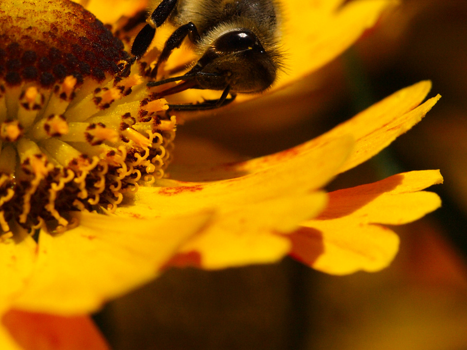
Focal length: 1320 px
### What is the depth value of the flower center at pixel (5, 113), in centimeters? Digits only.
5.7

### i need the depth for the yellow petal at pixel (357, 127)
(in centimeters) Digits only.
6.0

